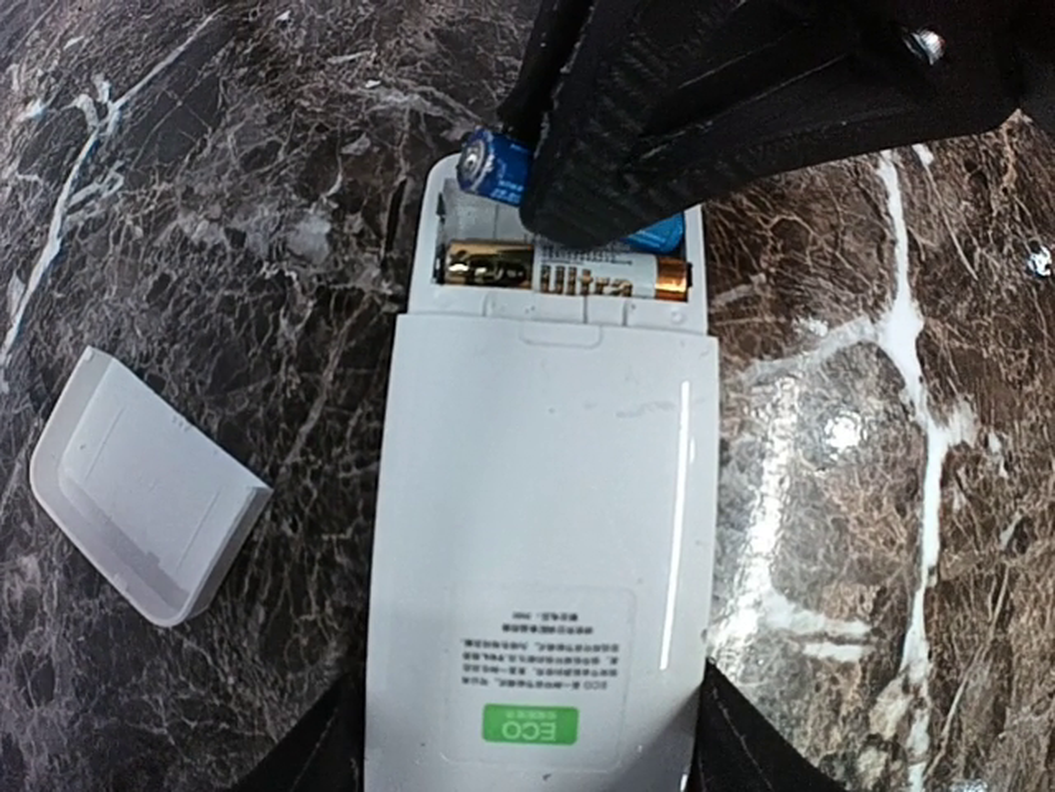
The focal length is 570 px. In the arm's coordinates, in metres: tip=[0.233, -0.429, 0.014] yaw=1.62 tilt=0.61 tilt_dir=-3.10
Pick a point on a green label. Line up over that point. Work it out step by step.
Green label: pixel (518, 725)
Where the gripper would land: (526, 697)
Error right in the image ≈ -0.001 m
Error up in the image ≈ 0.001 m
Image right, in the arm's axes = (cos(yaw), sin(yaw)) = (cos(1.62), sin(1.62)) = (-0.049, 0.999)
Image up, in the arm's axes = (-sin(yaw), cos(yaw)) = (-0.999, -0.049)
Move = error right × image right + error up × image up = -0.001 × (-0.049, 0.999) + 0.001 × (-0.999, -0.049) = (-0.001, -0.001) m
Goal = tip + move = (0.233, -0.429) + (-0.001, -0.001) = (0.232, -0.430) m
Distance to move = √((-0.001)² + (-0.001)²) = 0.001 m
Lined up already (within 0.02 m)? 0.001 < 0.02, so yes
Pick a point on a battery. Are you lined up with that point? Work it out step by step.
Battery: pixel (500, 264)
Where the gripper would land: (526, 697)
Error right in the image ≈ -0.003 m
Error up in the image ≈ 0.076 m
Image right, in the arm's axes = (cos(yaw), sin(yaw)) = (cos(1.62), sin(1.62)) = (-0.049, 0.999)
Image up, in the arm's axes = (-sin(yaw), cos(yaw)) = (-0.999, -0.049)
Move = error right × image right + error up × image up = -0.003 × (-0.049, 0.999) + 0.076 × (-0.999, -0.049) = (-0.076, -0.007) m
Goal = tip + move = (0.233, -0.429) + (-0.076, -0.007) = (0.157, -0.436) m
Distance to move = √((-0.076)² + (-0.007)²) = 0.076 m
Lined up (within 0.02 m)? 0.076 ≥ 0.02, so no
